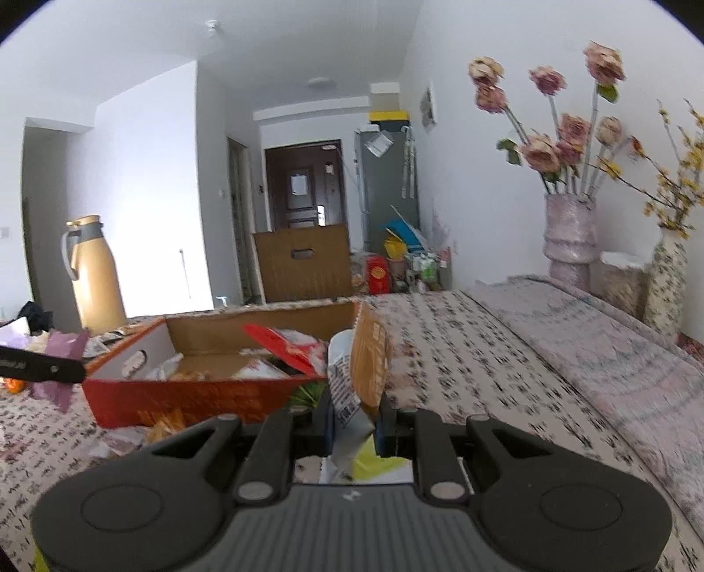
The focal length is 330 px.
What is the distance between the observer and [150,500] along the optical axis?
4.6cm

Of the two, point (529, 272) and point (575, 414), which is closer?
point (575, 414)

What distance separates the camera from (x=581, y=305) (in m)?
0.51

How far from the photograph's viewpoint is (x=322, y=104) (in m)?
3.89

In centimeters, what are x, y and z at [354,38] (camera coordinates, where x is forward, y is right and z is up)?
(219.3, 1.5, 256.1)

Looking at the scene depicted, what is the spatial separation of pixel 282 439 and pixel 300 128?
510.7 cm

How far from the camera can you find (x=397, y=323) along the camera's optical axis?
1.930 ft

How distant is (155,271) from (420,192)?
2632 millimetres

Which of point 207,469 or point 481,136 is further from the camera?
point 481,136

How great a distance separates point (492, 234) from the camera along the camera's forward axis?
1.34 meters

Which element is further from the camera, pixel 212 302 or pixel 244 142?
pixel 244 142

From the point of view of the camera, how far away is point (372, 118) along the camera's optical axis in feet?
9.54

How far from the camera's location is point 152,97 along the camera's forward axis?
2.21m

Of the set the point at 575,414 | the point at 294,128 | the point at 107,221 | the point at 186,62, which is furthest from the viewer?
the point at 294,128

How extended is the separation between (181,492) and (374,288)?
1.97 metres

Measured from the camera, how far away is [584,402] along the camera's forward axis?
0.28m

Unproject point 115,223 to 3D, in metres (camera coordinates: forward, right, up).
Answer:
(2.577, -2.401, 0.959)

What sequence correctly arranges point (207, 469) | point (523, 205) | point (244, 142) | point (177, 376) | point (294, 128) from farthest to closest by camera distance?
1. point (294, 128)
2. point (244, 142)
3. point (523, 205)
4. point (177, 376)
5. point (207, 469)

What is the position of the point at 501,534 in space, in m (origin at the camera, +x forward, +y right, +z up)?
(0.041, 0.025, -0.036)

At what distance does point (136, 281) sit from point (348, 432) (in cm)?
345.8

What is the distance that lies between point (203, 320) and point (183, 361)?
76mm

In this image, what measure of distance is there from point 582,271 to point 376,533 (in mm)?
744

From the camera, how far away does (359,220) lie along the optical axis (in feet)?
15.55
